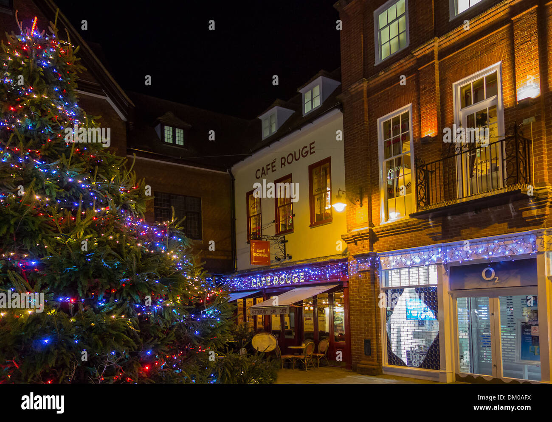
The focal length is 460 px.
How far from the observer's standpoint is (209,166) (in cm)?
2017

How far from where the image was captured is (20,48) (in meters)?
6.21

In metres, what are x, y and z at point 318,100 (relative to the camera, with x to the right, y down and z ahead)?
(1.51, -3.95, 16.50)

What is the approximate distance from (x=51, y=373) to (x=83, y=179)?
2324 millimetres

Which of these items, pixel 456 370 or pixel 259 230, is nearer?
pixel 456 370

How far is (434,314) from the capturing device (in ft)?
36.0

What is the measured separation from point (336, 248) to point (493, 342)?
18.0 ft

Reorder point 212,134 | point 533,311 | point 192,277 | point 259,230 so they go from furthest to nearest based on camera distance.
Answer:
1. point 212,134
2. point 259,230
3. point 533,311
4. point 192,277

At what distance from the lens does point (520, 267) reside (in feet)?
30.5

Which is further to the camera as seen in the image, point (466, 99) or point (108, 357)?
point (466, 99)

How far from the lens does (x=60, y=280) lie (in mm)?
5188

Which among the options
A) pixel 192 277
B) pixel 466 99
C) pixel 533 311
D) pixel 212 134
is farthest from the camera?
pixel 212 134

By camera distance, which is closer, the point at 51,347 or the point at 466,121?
the point at 51,347

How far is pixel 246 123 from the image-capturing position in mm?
24812

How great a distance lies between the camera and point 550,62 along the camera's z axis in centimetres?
887

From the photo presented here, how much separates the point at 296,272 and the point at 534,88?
356 inches

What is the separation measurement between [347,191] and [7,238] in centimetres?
958

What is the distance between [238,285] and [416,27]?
1173 cm

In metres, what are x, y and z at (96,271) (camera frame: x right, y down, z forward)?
(-2.06, 0.69, 5.31)

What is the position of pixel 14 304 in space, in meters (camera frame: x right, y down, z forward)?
(-2.75, 0.99, 4.87)

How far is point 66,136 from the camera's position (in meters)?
6.12

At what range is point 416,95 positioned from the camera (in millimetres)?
11695

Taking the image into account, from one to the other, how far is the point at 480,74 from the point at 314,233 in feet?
23.0
